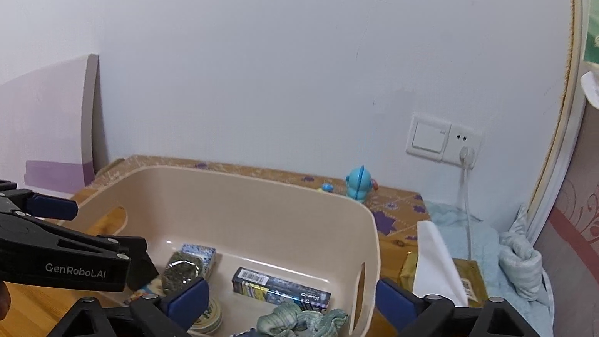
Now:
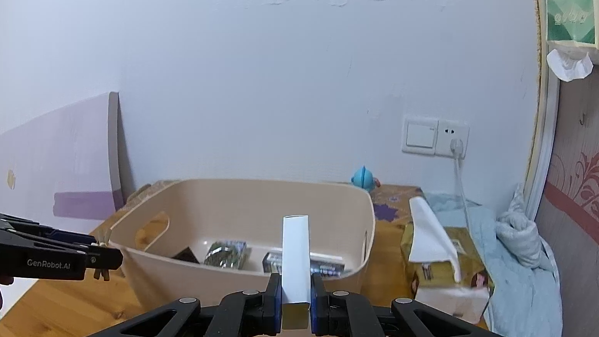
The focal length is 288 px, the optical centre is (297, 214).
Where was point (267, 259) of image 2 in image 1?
[238, 275]
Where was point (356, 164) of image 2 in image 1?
[353, 160]
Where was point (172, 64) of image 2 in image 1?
[159, 27]
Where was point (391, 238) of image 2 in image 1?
[386, 258]
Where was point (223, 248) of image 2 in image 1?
[185, 261]
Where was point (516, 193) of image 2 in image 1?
[520, 213]
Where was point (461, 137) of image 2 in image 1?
[473, 146]
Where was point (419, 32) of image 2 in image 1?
[444, 23]
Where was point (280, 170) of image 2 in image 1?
[267, 157]
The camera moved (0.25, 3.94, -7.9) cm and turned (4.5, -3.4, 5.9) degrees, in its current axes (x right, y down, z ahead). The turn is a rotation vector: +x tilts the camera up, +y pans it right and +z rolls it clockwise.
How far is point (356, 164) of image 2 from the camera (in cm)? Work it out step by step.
Same point in image 1: (353, 160)
Lens distortion: small
Corrected for the turn = (353, 160) rotated by (-4.5, 3.4, -5.9) degrees = (365, 176)
Disparity in y = 176 - 164 = 12 px
Pixels from centre = 176 - 214 = -38 px
Depth = (focal length * move down - pixels from centre * move ahead) / disparity = (288 * 3.94 - (-38) * (-7.9)) / 12 = (1134.72 - 300.2) / 12 = 834.52 / 12 = 69.5 cm
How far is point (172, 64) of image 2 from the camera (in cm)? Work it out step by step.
Same point in image 1: (159, 27)
Lens distortion: too large to triangulate
Depth by eye ≈ 62.4 cm
